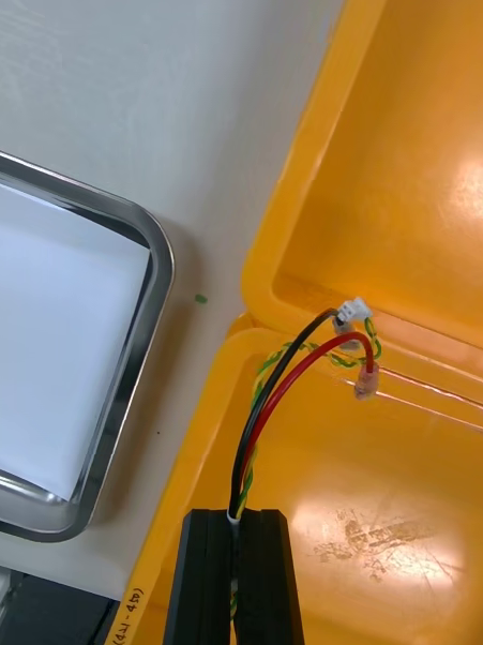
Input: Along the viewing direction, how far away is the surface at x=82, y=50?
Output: 0.241 meters.
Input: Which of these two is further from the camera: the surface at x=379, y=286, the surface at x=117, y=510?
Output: The surface at x=117, y=510.
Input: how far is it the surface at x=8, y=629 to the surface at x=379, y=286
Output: 0.672 meters.
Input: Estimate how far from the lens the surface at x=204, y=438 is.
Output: 0.239 meters.
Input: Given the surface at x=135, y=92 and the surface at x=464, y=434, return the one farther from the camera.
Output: The surface at x=464, y=434.
